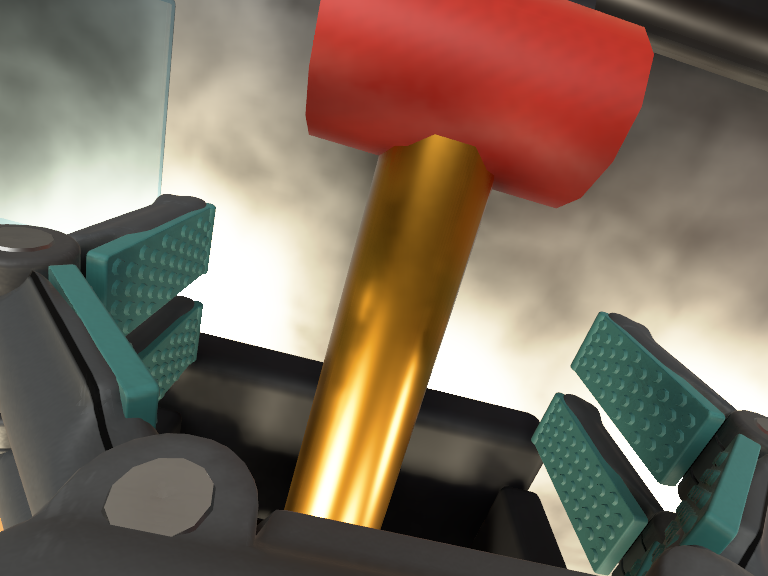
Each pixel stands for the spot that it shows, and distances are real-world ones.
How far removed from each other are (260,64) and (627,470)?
0.214 meters

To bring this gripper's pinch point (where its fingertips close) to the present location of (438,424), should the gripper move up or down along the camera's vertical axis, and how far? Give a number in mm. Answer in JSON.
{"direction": "down", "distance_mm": 32}

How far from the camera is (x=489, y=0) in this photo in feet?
0.285

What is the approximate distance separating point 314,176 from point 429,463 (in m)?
0.148

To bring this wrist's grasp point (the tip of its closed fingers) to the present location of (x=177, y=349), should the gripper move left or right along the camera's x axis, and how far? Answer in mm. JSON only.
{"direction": "left", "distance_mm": 58}

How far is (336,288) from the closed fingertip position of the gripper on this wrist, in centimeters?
11.8

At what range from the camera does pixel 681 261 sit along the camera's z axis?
0.234 meters

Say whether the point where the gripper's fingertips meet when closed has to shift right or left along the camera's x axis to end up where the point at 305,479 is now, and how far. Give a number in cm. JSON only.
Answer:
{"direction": "left", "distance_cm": 2.5}

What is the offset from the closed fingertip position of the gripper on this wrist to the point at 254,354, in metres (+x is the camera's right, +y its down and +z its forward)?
(-0.046, 0.008, 0.016)

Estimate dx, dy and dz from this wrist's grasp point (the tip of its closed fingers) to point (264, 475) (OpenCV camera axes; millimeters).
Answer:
(-45, 53, 23)

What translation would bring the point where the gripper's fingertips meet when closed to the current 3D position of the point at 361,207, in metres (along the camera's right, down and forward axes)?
(-0.014, -0.057, 0.096)

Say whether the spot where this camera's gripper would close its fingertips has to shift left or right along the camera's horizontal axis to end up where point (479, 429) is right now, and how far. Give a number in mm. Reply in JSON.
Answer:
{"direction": "right", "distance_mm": 30}

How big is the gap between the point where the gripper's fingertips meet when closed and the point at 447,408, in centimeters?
3.9

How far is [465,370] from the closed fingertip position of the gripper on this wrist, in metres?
0.147

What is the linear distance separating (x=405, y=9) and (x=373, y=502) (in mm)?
123

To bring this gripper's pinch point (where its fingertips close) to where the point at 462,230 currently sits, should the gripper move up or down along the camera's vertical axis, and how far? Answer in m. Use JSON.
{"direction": "up", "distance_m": 0.028}

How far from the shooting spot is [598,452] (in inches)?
4.40

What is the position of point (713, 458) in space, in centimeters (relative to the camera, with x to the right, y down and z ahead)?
(6.5, 3.4, 8.3)

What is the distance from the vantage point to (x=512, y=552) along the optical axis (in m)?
0.132

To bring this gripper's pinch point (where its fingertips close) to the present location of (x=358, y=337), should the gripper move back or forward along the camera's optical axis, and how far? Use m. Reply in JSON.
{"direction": "back", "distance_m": 0.018}
